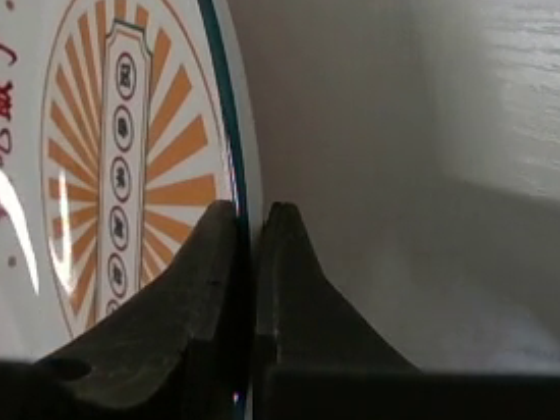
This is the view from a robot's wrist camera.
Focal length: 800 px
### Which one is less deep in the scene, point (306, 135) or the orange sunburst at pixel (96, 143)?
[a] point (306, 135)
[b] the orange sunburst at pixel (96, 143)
a

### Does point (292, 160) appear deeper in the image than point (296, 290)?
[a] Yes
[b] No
a

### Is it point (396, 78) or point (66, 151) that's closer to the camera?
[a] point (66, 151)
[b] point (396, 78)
b

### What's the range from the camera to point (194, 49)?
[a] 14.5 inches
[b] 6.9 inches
b

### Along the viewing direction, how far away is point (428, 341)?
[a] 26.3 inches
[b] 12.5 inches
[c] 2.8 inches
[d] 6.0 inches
d

